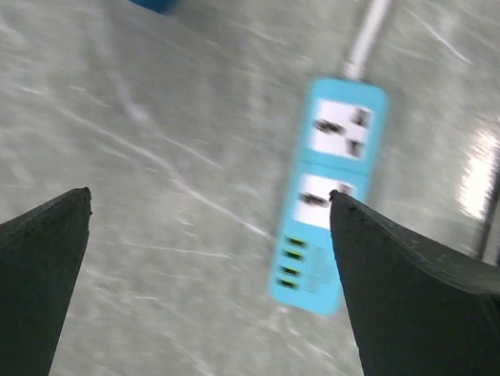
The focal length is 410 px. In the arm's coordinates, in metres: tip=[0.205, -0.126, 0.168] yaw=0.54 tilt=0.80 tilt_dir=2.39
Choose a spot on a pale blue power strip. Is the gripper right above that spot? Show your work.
Pale blue power strip: at (346, 104)
Spot straight below the gripper: (279, 146)
Error right in the picture: about 0.047 m
Error up in the picture: about 0.032 m
Picture right, in the arm's axes = (cos(yaw), sin(yaw)) = (cos(0.54), sin(0.54)) = (0.858, 0.514)
Picture up, in the arm's axes = (-sin(yaw), cos(yaw)) = (-0.514, 0.858)
Move = error right * picture right + error up * picture up = 0.047 * (0.858, 0.514) + 0.032 * (-0.514, 0.858) = (0.024, 0.052) m
Goal = tip + move = (0.205, -0.126) + (0.024, 0.052) = (0.229, -0.074) m
Length of the move = sqrt(0.024^2 + 0.052^2) = 0.057 m
Lined up (within 0.02 m)? 0.057 >= 0.02, so no
